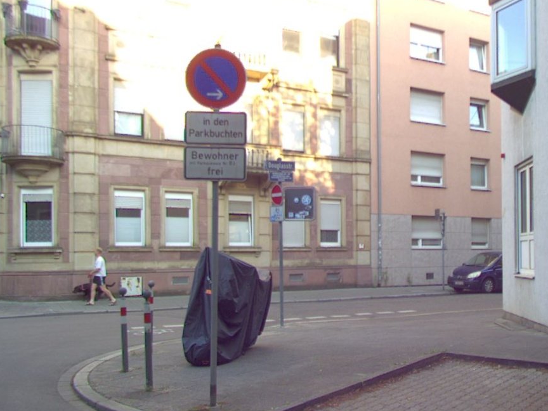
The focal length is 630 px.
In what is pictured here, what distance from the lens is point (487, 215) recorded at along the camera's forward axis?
94.3ft

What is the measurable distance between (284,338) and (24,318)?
933 cm

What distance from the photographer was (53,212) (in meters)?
20.7

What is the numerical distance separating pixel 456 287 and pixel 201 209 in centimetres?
1022

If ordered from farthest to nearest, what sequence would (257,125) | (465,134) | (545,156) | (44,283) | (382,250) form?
(465,134), (382,250), (257,125), (44,283), (545,156)

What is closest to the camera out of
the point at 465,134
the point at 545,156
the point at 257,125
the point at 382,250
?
the point at 545,156

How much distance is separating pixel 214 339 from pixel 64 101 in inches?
586

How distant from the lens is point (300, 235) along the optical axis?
80.7 feet

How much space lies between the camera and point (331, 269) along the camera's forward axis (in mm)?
24830

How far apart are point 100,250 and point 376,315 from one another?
877 cm

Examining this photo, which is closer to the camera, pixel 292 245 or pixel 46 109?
pixel 46 109

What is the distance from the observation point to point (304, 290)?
24.2 m

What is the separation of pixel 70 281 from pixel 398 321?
1140cm

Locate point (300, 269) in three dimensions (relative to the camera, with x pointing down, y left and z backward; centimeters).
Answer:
(237, -106, -2416)

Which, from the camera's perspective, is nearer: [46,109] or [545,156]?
[545,156]

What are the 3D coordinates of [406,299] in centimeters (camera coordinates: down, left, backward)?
(330, -481, -2225)

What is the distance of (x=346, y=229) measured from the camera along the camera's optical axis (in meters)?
25.4

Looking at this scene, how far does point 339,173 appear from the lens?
2540 centimetres

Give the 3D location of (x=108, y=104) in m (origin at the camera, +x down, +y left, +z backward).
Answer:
(-3.14, 5.28, -21.56)

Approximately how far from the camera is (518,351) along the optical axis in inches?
323

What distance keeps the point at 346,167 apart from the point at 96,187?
383 inches

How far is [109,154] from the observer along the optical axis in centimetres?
2149

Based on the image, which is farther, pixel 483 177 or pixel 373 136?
pixel 483 177
